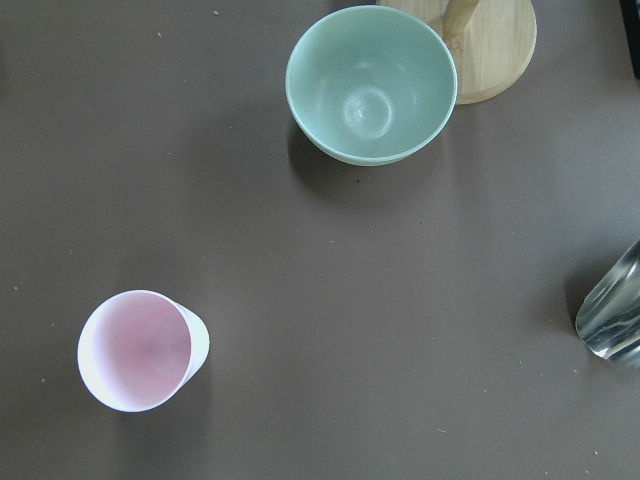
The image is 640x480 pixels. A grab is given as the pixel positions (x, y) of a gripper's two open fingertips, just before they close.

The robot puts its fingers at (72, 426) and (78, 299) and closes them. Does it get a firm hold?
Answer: No

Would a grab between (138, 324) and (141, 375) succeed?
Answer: No

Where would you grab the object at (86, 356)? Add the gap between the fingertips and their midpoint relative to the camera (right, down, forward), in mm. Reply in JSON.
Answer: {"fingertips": [[146, 285], [151, 415]], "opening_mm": 90, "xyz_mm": [-122, 78, 327]}

